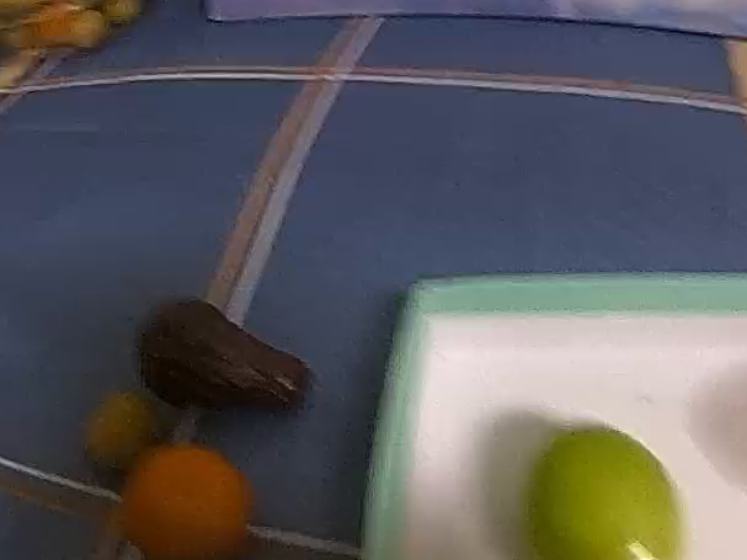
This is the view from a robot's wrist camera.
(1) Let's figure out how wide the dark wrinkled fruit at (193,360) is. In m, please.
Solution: 0.028
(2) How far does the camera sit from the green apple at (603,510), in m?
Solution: 0.159
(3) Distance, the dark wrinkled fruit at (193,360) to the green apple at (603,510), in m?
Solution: 0.122
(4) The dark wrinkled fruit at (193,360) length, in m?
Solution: 0.048
